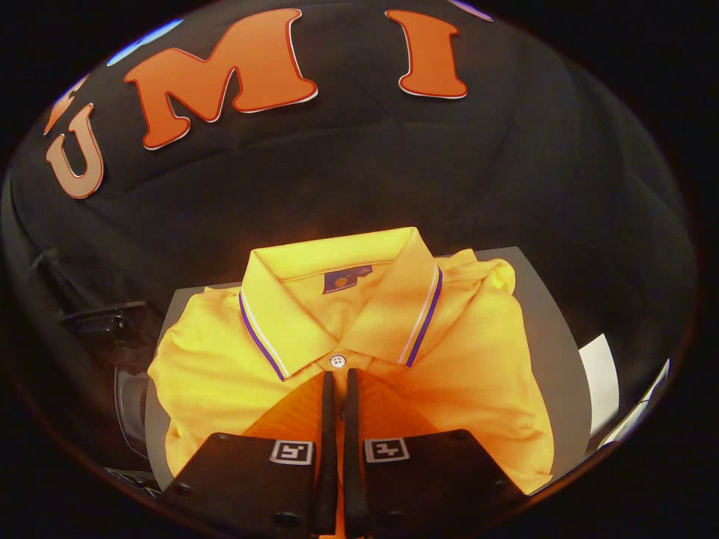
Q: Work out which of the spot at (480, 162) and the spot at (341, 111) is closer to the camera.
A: the spot at (341, 111)
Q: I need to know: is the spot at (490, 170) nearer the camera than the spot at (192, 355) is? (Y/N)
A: N
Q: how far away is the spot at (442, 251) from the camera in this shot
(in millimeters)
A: 791 millimetres
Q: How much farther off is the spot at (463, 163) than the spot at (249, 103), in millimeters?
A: 215 millimetres
